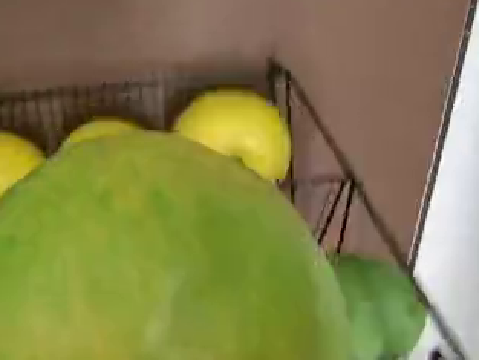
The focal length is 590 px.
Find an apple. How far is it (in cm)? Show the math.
Pixel: (231, 120)
Opposite edges: (193, 101), (289, 151)
Span in the image = sqrt((289 - 193)**2 + (151 - 101)**2) = 108 px
True span ~ 9.5 cm
Depth = focal length * true span / span in the image = 590 * 9.5 / 108 = 51.9 cm
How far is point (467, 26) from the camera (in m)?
0.60
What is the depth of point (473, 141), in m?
0.64
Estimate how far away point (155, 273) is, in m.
0.09
